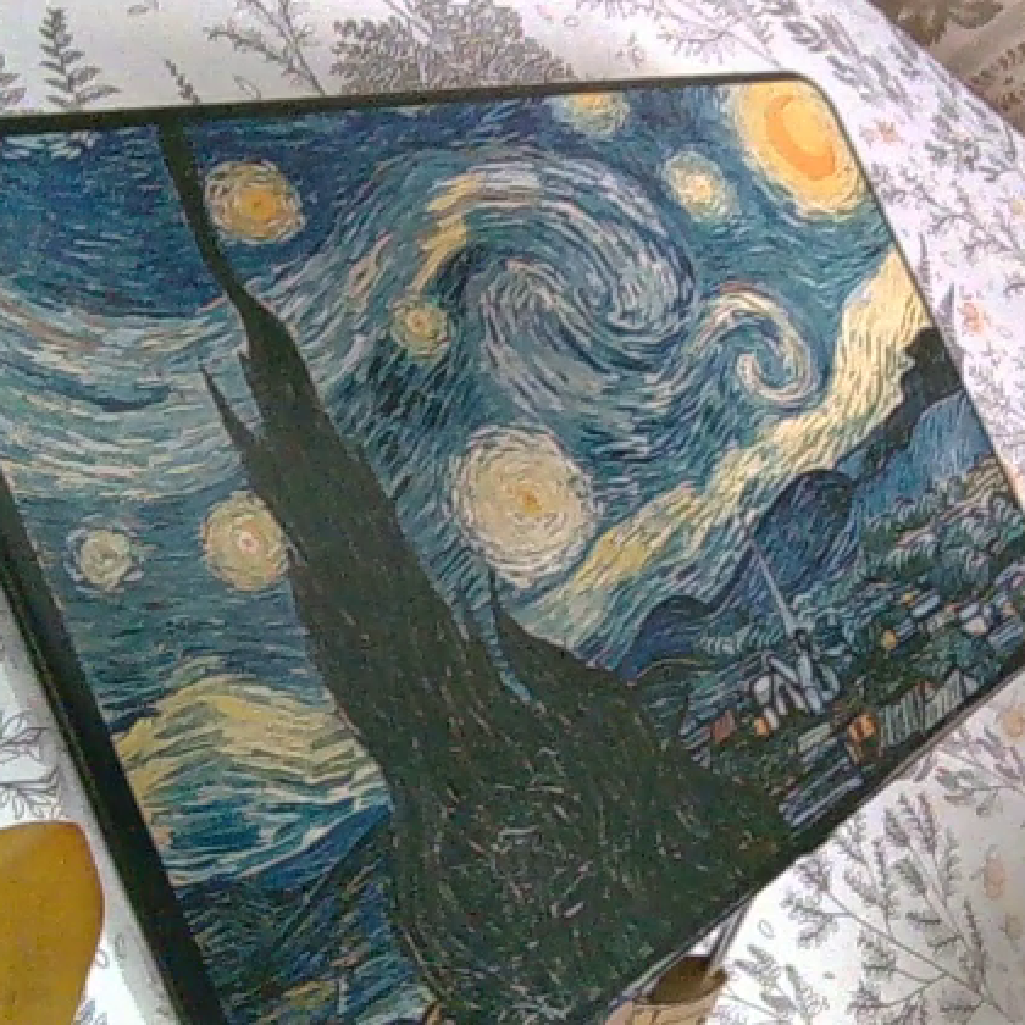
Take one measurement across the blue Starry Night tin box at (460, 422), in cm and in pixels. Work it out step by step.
Real size ~ 17.6 cm
Edge pixels: (329, 104), (679, 952)
Size in pixels = sqrt((679 - 329)**2 + (952 - 104)**2) = 917 px
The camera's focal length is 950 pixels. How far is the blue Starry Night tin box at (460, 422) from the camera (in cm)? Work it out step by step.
Depth = focal length * real size / size in pixels = 950 * 17.6 / 917 = 18.2 cm
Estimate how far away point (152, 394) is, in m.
0.15
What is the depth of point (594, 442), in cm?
19.7
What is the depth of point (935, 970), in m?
0.32
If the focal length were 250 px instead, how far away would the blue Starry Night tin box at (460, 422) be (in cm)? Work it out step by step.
Depth = focal length * real size / size in pixels = 250 * 17.6 / 917 = 4.8 cm
